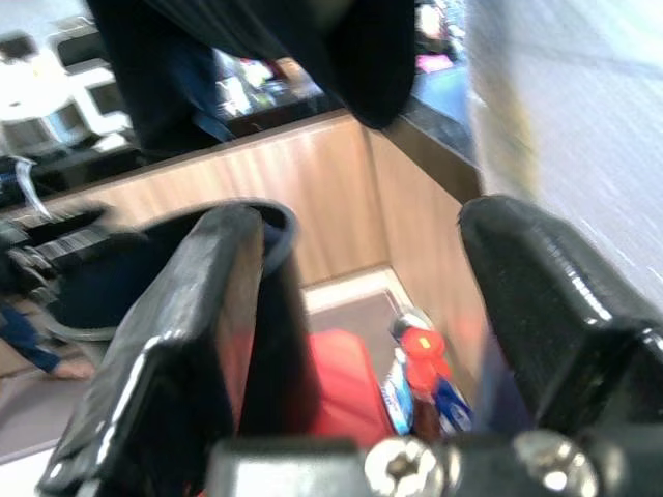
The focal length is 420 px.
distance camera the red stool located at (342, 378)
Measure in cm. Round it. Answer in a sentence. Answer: The estimated depth of the red stool located at (342, 378) from the camera is 65 cm.
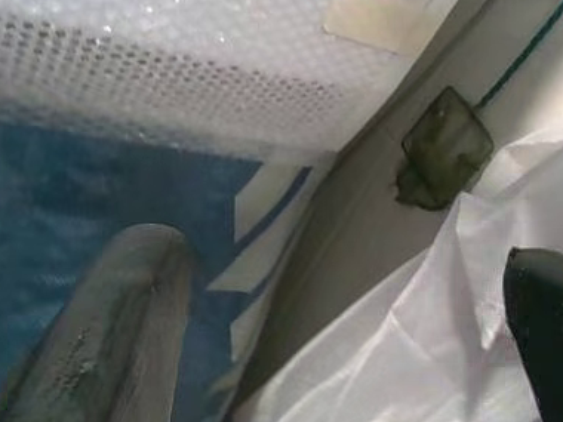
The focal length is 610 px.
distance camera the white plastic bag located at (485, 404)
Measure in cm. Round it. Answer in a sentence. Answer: The estimated depth of the white plastic bag located at (485, 404) from the camera is 41 cm.
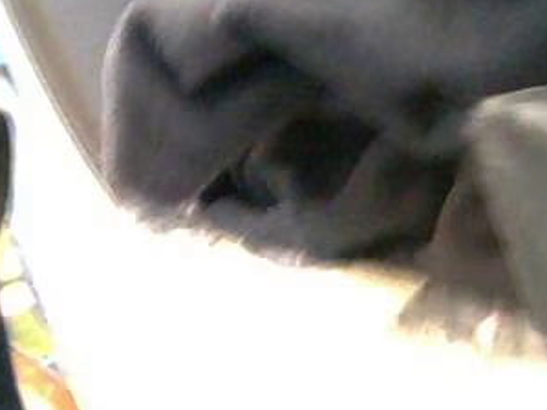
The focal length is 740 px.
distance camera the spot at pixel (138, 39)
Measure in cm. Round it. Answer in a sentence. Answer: The estimated depth of the spot at pixel (138, 39) from the camera is 15 cm.
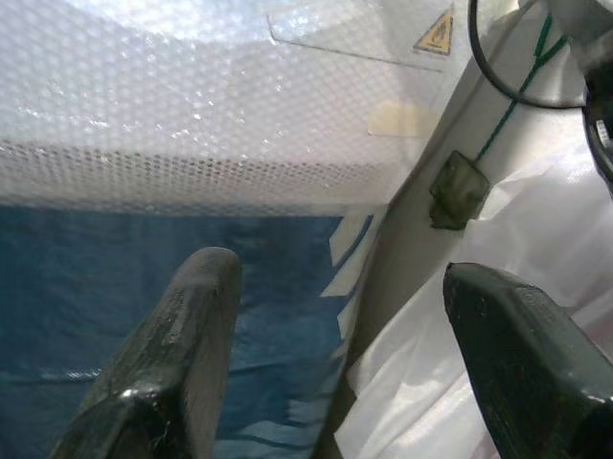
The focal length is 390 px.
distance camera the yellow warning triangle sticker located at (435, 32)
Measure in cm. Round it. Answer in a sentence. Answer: The estimated depth of the yellow warning triangle sticker located at (435, 32) from the camera is 35 cm.
